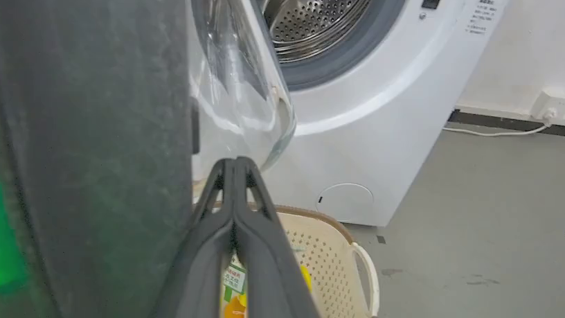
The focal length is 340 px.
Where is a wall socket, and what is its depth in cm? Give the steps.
Position in the image: (552, 102)
Edges: (543, 119), (559, 89)
Apparent span = √((559 − 543)² + (119 − 89)²) = 34 px
Real span ≈ 11.2 cm
Depth = focal length × real span / apparent span = 340 × 11.2 / 34 = 112.0 cm
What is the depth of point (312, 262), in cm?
60.5
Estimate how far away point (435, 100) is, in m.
0.535
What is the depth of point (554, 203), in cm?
88.9
